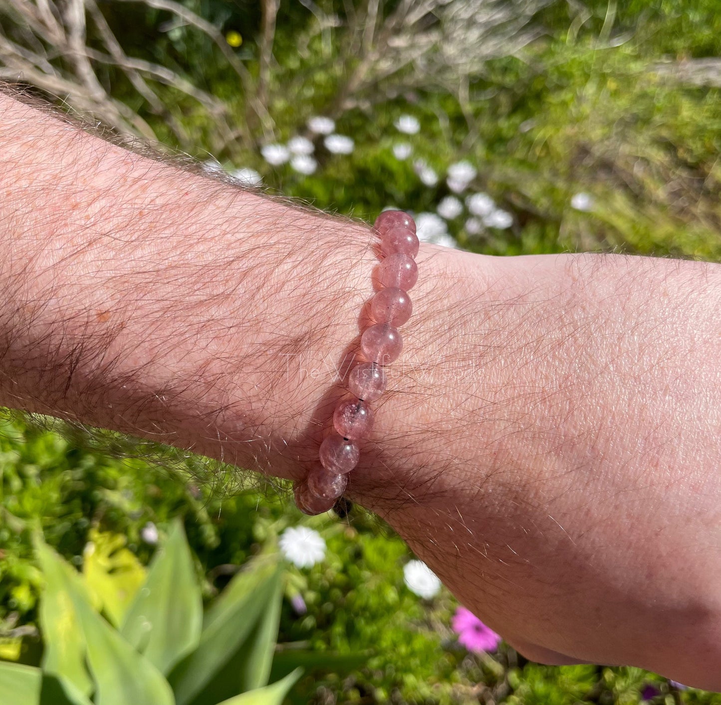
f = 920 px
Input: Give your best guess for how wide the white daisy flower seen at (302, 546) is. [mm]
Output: 50
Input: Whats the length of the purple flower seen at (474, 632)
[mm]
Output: 55
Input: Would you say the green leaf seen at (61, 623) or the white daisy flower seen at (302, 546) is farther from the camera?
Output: white daisy flower
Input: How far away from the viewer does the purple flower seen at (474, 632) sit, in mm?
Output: 946
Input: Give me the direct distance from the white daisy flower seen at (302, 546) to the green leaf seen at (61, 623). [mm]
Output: 258
